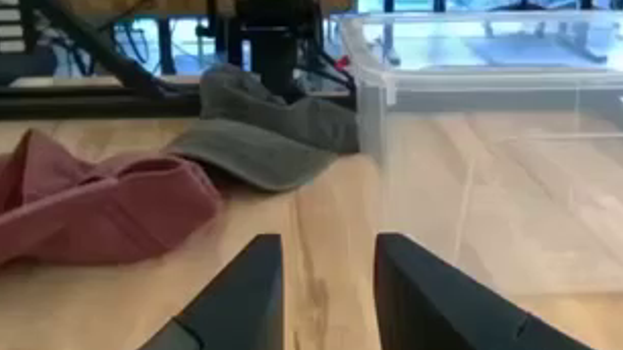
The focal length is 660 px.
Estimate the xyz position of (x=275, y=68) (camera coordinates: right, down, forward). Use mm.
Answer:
(-40, -117, 723)

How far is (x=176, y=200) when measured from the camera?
0.454 m

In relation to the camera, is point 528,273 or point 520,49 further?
point 520,49

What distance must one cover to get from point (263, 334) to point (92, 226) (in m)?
0.380

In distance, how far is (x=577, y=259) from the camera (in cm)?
42.5

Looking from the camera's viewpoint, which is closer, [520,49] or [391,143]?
[391,143]

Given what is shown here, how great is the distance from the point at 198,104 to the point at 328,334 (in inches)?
16.65

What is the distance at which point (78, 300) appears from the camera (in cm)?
41.6

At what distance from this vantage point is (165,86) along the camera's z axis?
761 millimetres

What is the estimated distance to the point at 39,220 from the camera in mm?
403

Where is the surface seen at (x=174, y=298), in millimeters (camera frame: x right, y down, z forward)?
(-88, 78, 420)

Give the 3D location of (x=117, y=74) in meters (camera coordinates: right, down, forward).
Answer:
(-0.221, -0.114, 0.739)

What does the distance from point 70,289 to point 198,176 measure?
11.4cm

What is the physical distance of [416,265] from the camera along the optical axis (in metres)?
0.092

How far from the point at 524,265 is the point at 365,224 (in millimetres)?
130

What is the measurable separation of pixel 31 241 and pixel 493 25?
384 mm

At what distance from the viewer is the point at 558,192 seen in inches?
15.85

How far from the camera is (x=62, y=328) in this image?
387mm

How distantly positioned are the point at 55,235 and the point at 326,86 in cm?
42.3

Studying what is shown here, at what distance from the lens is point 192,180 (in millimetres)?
456
